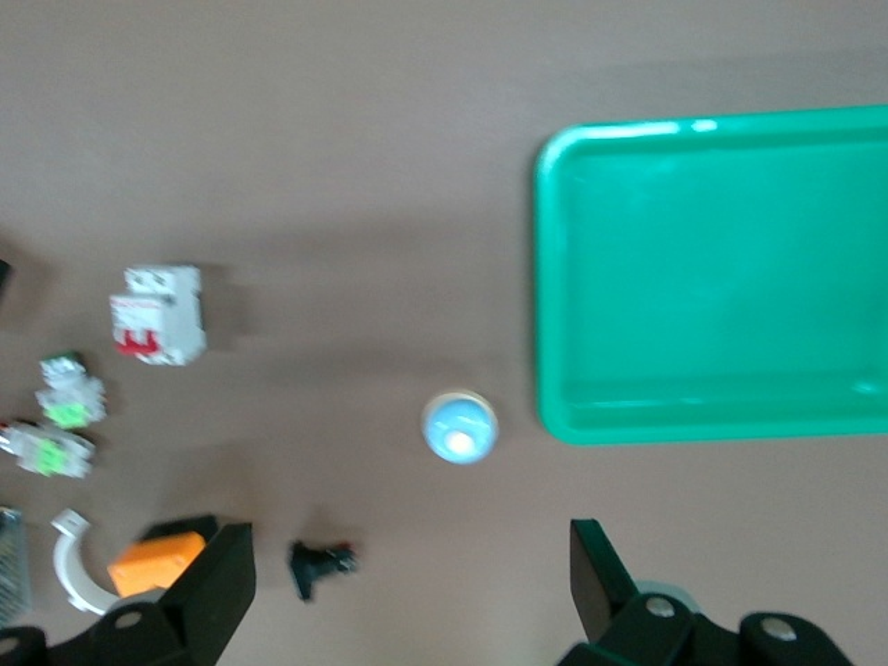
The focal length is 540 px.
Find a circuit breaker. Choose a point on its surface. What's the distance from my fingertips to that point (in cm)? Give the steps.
Where the fingertips would meet: at (411, 530), depth ~ 16.4 cm
Circuit breaker: at (158, 329), depth ~ 41.5 cm
Ahead = object depth - fingertip depth = 41.5 - 16.4 = 25.1 cm
Right of the fingertips ~ -21.4 cm
Down from the fingertips ~ -6.4 cm
Straight-line distance = sqrt(ahead**2 + right**2 + down**2) = sqrt(25.1**2 + (-21.4)**2 + (-6.4)**2) = 33.6 cm
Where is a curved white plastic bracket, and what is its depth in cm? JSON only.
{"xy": [85, 595], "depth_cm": 55.1}
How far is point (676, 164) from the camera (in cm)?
42.6
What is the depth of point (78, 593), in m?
0.546
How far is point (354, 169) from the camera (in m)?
0.437
